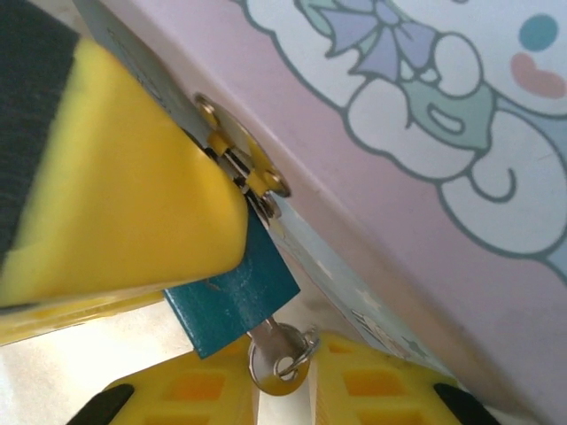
relative position of the small teal padlock wrt fingertips in gripper coords
[A] left by 1.0cm, down by 3.0cm and back by 1.5cm
[B] left by 1.0cm, up by 3.0cm and back by 1.5cm
B
Camera distance of the silver key?
[A] 7.2cm
[B] 13.7cm
[C] 3.8cm
A
